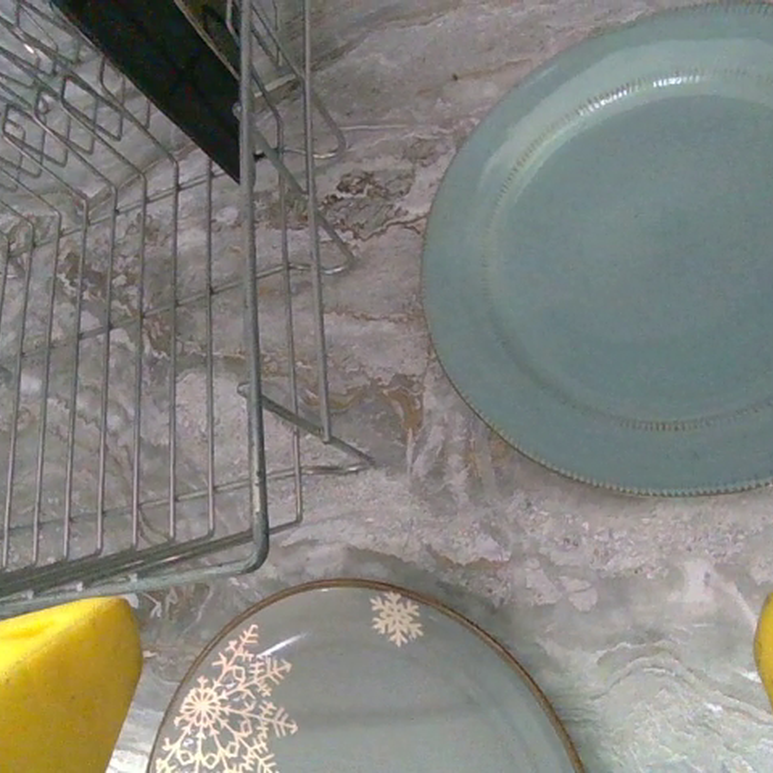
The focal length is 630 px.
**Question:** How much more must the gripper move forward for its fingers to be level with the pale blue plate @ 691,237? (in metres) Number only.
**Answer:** 0.206

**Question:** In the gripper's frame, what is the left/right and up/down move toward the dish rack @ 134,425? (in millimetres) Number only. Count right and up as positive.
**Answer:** -185, -110

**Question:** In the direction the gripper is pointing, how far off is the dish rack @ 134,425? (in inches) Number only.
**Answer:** 10.3

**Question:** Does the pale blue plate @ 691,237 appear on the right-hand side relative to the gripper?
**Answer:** Yes

